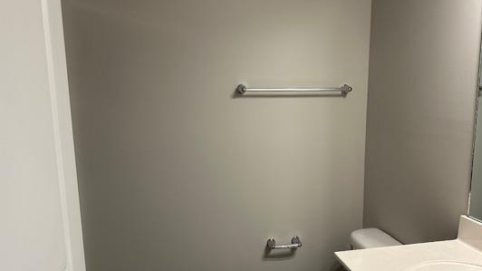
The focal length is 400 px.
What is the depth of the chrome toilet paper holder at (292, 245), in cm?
228.1
